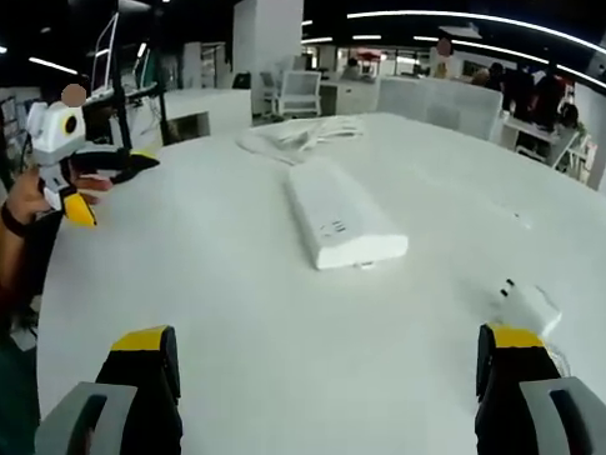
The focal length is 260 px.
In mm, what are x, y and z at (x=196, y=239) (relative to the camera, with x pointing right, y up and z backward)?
(-122, -14, -285)

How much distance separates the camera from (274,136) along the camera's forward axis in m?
0.573

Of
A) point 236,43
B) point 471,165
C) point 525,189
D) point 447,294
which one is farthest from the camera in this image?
point 236,43

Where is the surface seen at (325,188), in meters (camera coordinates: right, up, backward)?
(0.028, 0.049, -0.324)

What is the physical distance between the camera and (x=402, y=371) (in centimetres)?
15.6

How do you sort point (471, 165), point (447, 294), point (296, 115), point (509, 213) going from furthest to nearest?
point (296, 115), point (471, 165), point (509, 213), point (447, 294)

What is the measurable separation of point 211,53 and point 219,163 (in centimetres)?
541.6

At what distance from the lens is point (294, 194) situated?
0.333 metres

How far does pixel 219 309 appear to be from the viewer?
20.6 cm

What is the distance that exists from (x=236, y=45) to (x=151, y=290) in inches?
217.70

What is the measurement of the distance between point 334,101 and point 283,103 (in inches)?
26.57

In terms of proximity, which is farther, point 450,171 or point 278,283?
point 450,171

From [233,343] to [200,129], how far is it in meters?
2.332

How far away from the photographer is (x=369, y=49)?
14.162 feet

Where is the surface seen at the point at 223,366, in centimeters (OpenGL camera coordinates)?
(-5.8, -9.8, -16.2)

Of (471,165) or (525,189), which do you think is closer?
(525,189)

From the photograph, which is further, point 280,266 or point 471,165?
point 471,165

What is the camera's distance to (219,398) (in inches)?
5.59

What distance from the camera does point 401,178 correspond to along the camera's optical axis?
1.389 ft

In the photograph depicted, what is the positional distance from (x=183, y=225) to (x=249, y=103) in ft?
7.048

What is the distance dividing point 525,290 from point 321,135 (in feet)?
1.697

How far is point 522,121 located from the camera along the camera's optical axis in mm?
1889

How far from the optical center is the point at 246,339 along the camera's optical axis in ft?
0.601
